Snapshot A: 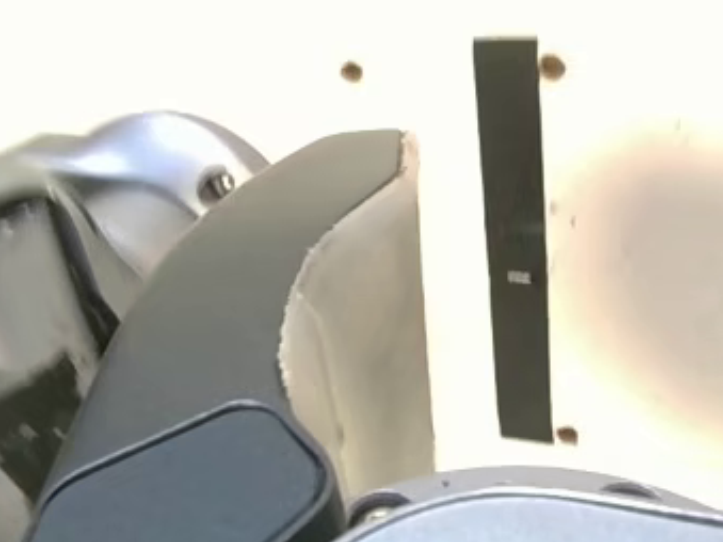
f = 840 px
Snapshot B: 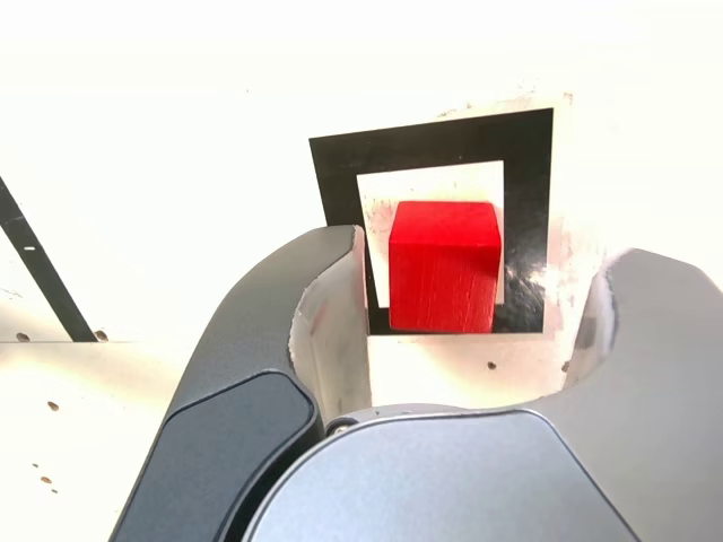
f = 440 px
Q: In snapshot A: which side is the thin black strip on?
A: Right
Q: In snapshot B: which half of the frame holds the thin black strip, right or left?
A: Left
